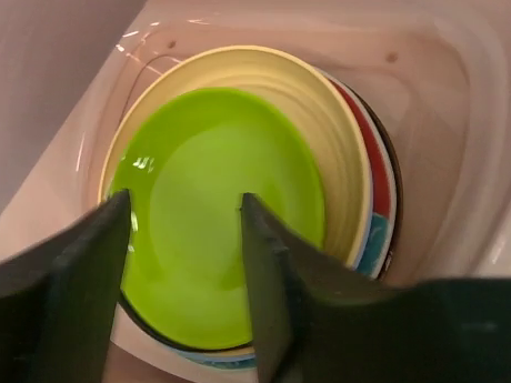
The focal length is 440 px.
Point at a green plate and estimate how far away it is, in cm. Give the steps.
Location: (214, 145)
Opposite edges: (136, 312), (284, 115)
Size in pixels = sqrt((284 - 136)**2 + (312 - 115)**2) = 246 px
Physical size ~ 15.5 cm
Distance = focal length * physical size / size in pixels = 440 * 15.5 / 246 = 27.7 cm
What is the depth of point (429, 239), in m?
0.259
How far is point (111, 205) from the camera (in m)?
0.128
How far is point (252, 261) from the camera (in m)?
0.119
